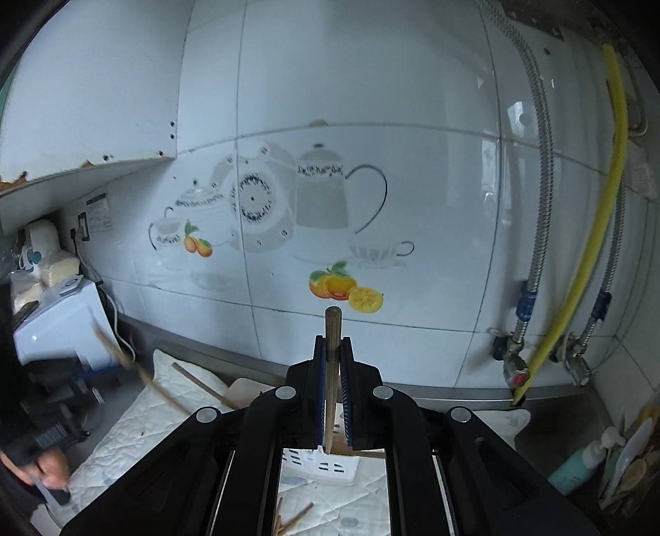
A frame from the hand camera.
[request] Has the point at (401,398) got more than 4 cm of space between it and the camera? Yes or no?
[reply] yes
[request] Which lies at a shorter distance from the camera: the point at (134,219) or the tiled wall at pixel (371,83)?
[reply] tiled wall at pixel (371,83)
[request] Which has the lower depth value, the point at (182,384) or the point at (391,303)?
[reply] point at (391,303)
